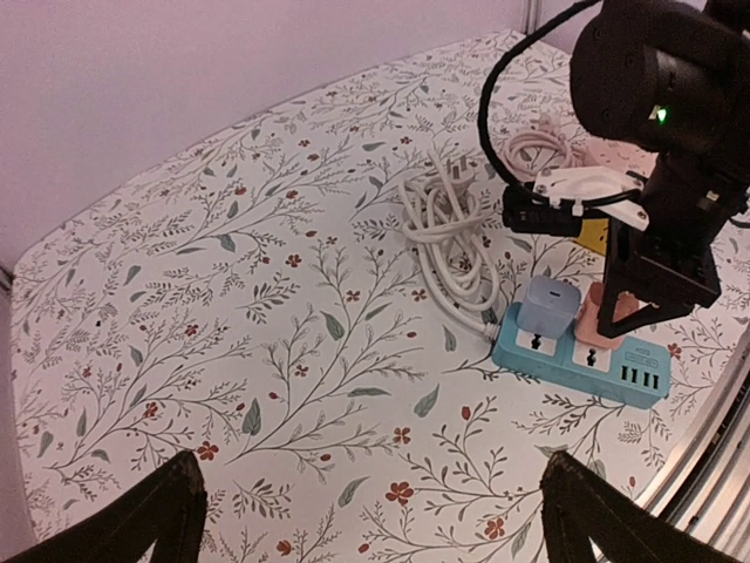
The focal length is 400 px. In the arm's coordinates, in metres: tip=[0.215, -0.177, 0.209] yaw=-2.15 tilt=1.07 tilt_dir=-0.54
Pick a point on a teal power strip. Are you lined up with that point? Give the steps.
Teal power strip: at (628, 374)
Spot straight below the gripper: (393, 514)
Offset right in the image ≈ 0.195 m
Offset up in the image ≈ 0.084 m
Image right, in the arm's axes = (cos(yaw), sin(yaw)) = (cos(-2.15), sin(-2.15)) = (-0.547, -0.837)
Image up, in the arm's axes = (-sin(yaw), cos(yaw)) = (0.837, -0.547)
Move = offset right × image right + offset up × image up = 0.195 × (-0.547, -0.837) + 0.084 × (0.837, -0.547) = (-0.036, -0.209) m
New position = tip + move = (0.215, -0.177) + (-0.036, -0.209) = (0.179, -0.386) m
Length of the move = √((-0.036)² + (-0.209)²) = 0.212 m
Lined up (within 0.02 m)? 0.212 ≥ 0.02, so no
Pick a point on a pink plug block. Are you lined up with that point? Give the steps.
Pink plug block: at (587, 334)
Spot straight below the gripper: (393, 514)
Offset right in the image ≈ 0.157 m
Offset up in the image ≈ 0.117 m
Image right, in the arm's axes = (cos(yaw), sin(yaw)) = (cos(-2.15), sin(-2.15)) = (-0.547, -0.837)
Image up, in the arm's axes = (-sin(yaw), cos(yaw)) = (0.837, -0.547)
Move = offset right × image right + offset up × image up = 0.157 × (-0.547, -0.837) + 0.117 × (0.837, -0.547) = (0.012, -0.195) m
New position = tip + move = (0.215, -0.177) + (0.012, -0.195) = (0.227, -0.372) m
Length of the move = √(0.012² + (-0.195)²) = 0.195 m
Lined up (within 0.02 m)? 0.195 ≥ 0.02, so no
